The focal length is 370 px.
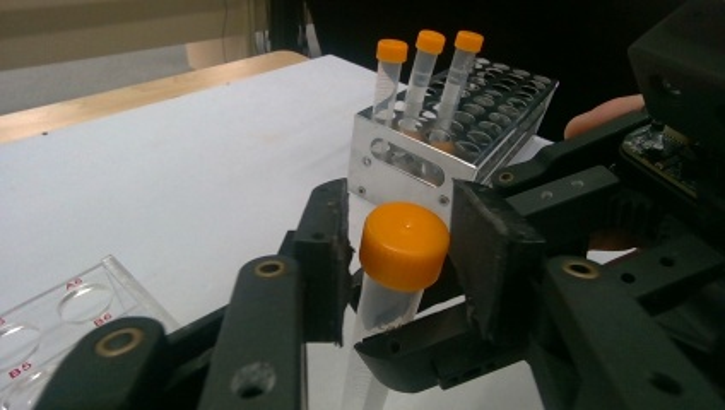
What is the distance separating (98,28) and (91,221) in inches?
56.11

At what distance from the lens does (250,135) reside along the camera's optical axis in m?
0.383

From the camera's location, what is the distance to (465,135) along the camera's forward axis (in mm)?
278

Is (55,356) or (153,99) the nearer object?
(55,356)

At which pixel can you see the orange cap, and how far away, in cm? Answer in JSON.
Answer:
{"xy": [404, 245], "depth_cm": 8.3}

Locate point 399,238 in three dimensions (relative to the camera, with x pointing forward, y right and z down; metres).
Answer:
(0.084, 0.008, 0.008)

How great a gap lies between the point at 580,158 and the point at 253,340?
12.7 cm

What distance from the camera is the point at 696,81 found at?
0.310 ft

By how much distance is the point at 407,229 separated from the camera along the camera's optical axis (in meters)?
0.087

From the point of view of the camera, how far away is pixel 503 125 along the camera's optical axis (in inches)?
11.79

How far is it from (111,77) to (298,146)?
6.912ft

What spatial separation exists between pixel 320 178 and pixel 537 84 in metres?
0.247

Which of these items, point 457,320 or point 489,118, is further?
point 489,118

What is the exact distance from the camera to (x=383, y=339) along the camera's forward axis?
0.098 meters

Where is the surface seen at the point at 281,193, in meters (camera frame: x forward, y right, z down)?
(0.316, -0.069, -0.010)

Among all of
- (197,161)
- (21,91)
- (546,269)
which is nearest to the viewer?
(546,269)

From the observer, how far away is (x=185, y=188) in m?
0.306

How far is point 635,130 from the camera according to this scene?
0.124 meters
